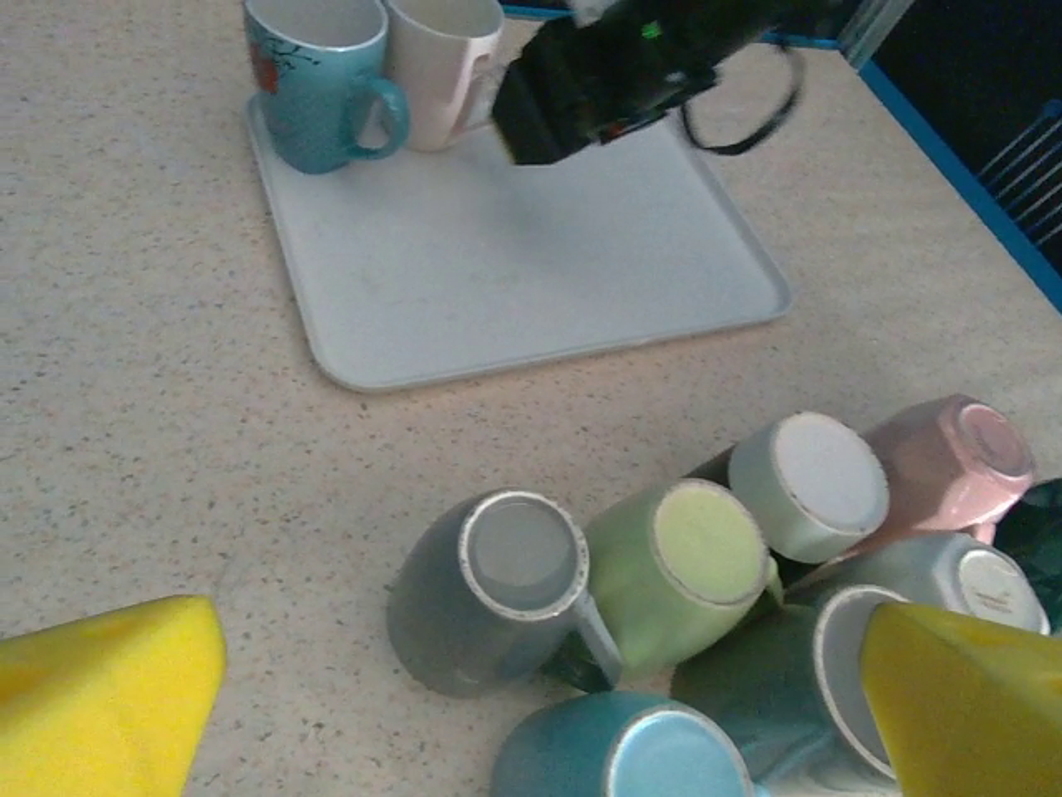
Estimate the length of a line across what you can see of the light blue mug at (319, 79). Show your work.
Actual size ≈ 7.6 cm
Edge pixels: (261, 92), (382, 65)
Size in the image = √((382 - 261)² + (92 - 65)²) = 124 px
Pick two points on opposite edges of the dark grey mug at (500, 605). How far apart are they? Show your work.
Actual size ≈ 8.0 cm
Edge pixels: (493, 492), (506, 683)
Size in the image = √((506 - 493)² + (683 - 492)²) = 191 px
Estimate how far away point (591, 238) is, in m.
0.50
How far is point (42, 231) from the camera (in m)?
0.37
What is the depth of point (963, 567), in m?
0.29
